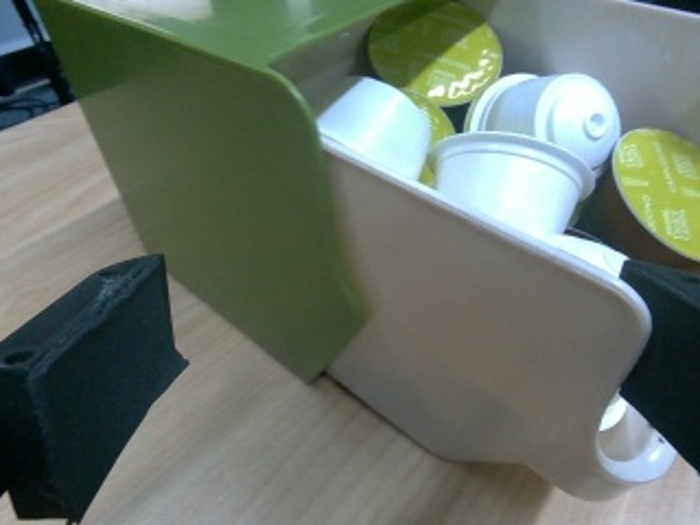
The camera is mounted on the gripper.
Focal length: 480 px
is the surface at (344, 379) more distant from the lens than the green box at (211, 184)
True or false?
True.
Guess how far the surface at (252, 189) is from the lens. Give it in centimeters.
13.1
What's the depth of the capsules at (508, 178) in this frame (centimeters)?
14.1
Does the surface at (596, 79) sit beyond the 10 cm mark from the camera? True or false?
True.
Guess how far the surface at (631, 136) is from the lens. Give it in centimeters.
16.6
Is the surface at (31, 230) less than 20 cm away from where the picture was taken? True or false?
False.
